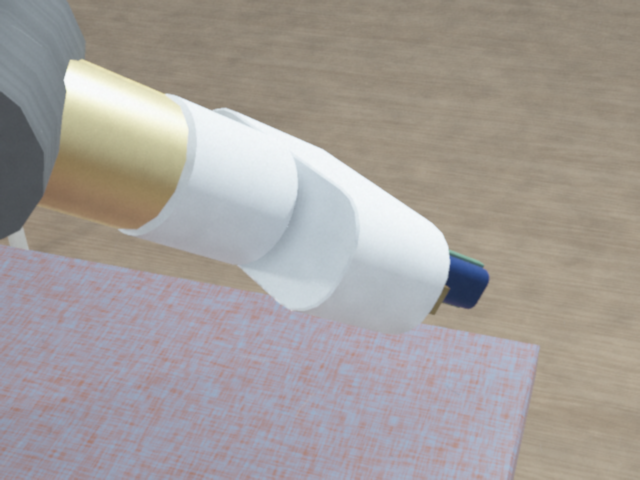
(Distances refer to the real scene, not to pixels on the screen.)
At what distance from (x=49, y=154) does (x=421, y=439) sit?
328 millimetres

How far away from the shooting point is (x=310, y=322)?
631 mm

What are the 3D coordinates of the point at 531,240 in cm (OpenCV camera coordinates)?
(37.0, 0.1, 172.0)

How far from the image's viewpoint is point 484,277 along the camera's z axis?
1.524ft

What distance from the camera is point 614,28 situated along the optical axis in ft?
7.870

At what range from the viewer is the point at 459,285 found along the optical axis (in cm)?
45.4

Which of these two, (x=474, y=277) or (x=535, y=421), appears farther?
(x=535, y=421)

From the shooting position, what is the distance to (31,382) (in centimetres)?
59.6

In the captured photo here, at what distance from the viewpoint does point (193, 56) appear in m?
2.352

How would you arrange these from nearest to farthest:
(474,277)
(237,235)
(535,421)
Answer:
1. (237,235)
2. (474,277)
3. (535,421)

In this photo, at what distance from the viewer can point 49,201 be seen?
1.037ft

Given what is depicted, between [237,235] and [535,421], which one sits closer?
[237,235]

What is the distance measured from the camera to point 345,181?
38.3cm

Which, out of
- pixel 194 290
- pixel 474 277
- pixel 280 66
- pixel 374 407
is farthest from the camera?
pixel 280 66

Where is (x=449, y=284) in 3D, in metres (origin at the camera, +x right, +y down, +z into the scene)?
(0.059, 0.020, 0.449)

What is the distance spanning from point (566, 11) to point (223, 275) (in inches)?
51.32

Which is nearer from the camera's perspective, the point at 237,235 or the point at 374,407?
the point at 237,235

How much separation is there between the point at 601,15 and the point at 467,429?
2.116 meters

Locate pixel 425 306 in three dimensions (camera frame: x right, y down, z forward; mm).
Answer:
(42, 26, 387)

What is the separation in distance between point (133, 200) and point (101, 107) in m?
0.034

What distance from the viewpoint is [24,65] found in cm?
27.7

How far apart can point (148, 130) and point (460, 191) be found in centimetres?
156.2

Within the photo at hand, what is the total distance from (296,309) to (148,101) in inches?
3.66
